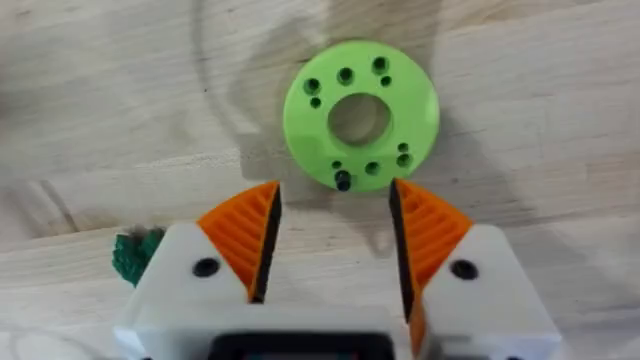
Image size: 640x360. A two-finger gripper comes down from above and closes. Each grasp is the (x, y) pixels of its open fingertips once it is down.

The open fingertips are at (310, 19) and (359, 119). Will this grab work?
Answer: Yes

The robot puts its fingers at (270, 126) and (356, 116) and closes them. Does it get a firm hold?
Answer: Yes

